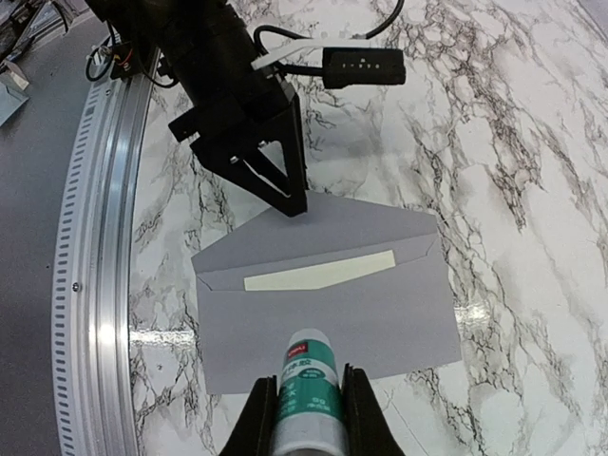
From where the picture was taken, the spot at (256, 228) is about 29.6 cm away.
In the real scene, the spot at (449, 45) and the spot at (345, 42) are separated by 24.1 cm, point to point.
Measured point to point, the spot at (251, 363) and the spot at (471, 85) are 36.0 cm apart.
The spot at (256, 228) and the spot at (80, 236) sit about 22.4 cm from each other.
